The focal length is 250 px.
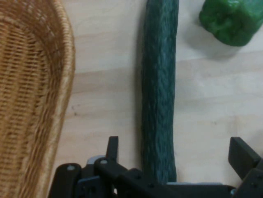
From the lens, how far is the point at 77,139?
0.28m

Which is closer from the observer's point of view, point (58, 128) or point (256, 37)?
point (58, 128)

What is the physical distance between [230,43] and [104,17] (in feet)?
0.50

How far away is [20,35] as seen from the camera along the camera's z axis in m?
0.30

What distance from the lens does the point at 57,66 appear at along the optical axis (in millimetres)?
286

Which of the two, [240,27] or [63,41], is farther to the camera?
[240,27]

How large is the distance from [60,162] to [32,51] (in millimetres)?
133

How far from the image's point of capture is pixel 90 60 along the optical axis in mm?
300

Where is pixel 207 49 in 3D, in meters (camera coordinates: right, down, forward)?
(0.091, -0.059, 0.299)

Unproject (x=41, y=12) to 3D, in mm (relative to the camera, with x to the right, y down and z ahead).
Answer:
(-105, -99, 292)

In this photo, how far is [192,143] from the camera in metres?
0.28

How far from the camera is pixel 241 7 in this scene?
0.25m

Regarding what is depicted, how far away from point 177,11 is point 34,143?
0.21 meters

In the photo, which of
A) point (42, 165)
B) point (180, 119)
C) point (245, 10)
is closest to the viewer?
point (42, 165)

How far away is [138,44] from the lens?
0.30 meters

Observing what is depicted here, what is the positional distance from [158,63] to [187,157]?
4.22 inches

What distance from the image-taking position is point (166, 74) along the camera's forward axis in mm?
257

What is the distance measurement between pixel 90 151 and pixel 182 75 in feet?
0.45

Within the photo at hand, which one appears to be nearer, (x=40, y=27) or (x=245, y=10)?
(x=245, y=10)

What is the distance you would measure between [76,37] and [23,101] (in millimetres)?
98

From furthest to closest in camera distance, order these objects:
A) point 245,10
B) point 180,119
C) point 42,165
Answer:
point 180,119
point 245,10
point 42,165

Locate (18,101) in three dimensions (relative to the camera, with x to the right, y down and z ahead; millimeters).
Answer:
(-128, 4, 285)

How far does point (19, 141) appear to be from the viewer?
0.28 m
